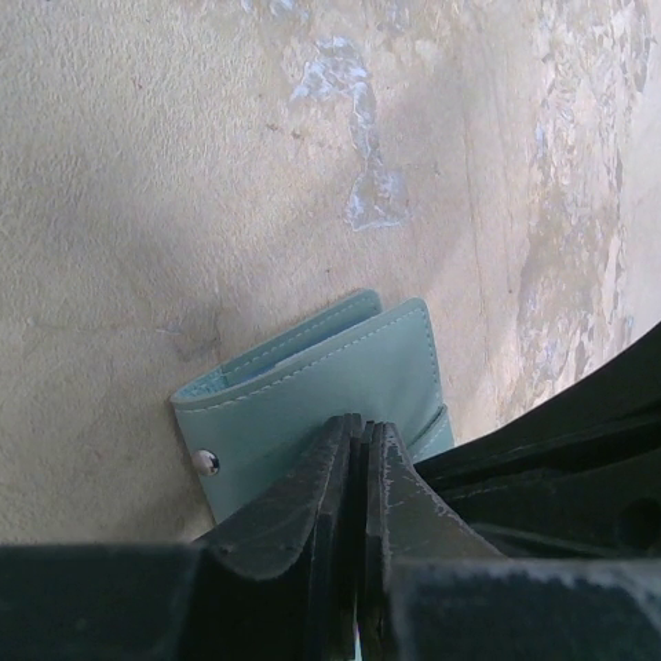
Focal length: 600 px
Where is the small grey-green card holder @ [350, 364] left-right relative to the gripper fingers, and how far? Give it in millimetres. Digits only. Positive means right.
-4
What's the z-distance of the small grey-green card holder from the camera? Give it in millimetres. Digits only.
156
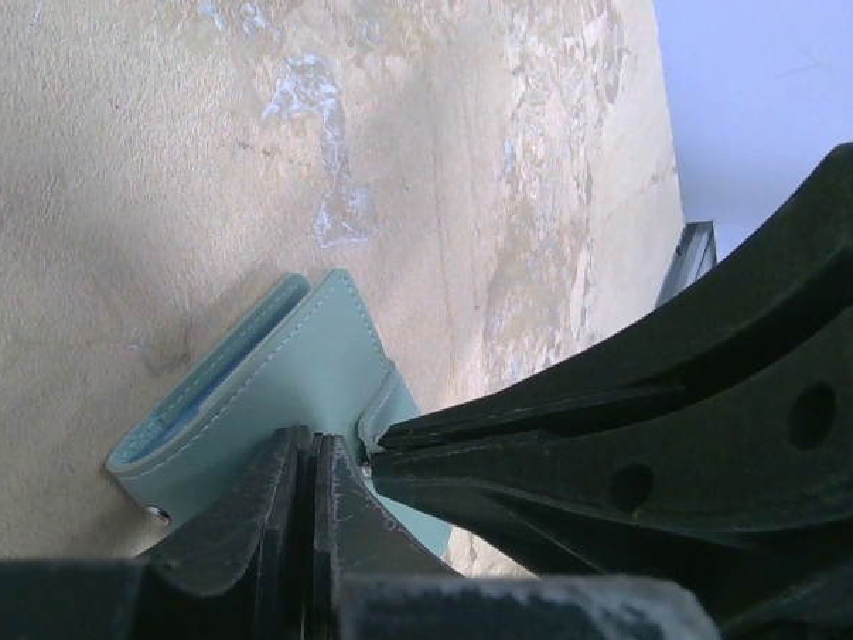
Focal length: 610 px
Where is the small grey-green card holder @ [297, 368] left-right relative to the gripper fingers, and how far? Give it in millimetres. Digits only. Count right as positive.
-4
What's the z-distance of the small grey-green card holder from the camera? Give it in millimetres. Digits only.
153
